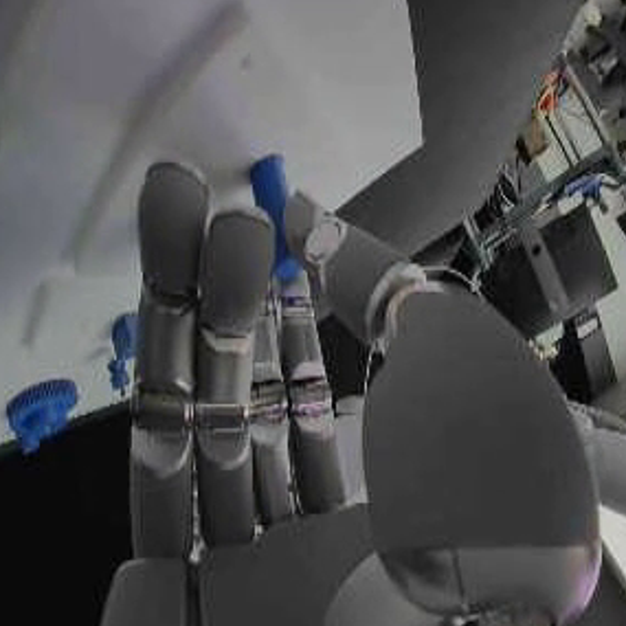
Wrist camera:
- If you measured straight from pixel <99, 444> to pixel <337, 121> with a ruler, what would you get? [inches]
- 31.0 in.
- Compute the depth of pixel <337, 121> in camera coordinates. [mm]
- 134 mm.
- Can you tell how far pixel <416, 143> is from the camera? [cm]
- 19.2 cm.
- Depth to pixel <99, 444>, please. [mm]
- 606 mm.
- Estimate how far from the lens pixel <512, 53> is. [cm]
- 13.9 cm.
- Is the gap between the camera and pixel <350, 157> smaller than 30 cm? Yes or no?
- Yes.
